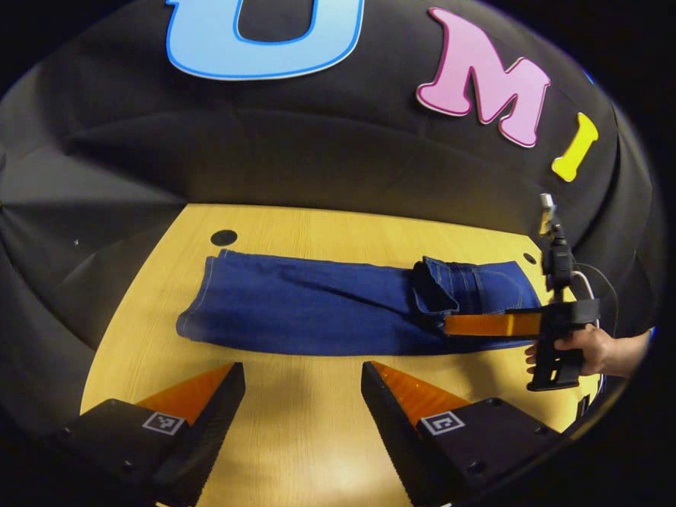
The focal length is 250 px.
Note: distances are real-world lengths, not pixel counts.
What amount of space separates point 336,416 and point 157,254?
465 mm

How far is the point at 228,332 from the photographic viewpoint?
0.30m

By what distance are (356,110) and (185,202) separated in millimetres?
451

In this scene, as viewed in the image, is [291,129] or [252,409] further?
[291,129]

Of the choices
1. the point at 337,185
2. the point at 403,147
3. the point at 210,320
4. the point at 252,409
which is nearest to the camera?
the point at 252,409

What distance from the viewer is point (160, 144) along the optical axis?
0.32 metres

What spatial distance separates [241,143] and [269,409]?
0.47 meters

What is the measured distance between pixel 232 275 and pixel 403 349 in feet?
1.02

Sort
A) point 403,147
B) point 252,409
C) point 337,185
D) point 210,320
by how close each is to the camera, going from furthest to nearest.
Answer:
1. point 337,185
2. point 403,147
3. point 210,320
4. point 252,409

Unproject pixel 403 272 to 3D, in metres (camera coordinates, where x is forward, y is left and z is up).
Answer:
(0.451, -0.127, -0.041)

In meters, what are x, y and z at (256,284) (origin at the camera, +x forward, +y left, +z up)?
(0.381, 0.135, -0.058)

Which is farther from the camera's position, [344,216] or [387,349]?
[344,216]

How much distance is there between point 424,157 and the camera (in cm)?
42.3

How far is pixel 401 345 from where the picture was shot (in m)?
0.33

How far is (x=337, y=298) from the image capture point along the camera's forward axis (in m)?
0.39

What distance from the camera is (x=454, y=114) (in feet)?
1.09

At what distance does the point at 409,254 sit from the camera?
0.50 meters

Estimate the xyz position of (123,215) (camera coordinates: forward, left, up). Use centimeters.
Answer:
(40.5, 50.7, 11.1)

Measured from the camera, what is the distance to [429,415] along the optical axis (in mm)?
77

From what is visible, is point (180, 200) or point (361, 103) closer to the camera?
point (361, 103)

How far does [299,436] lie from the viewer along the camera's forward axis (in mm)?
212

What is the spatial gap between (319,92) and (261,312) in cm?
40.0

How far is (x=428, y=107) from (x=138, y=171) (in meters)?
0.58
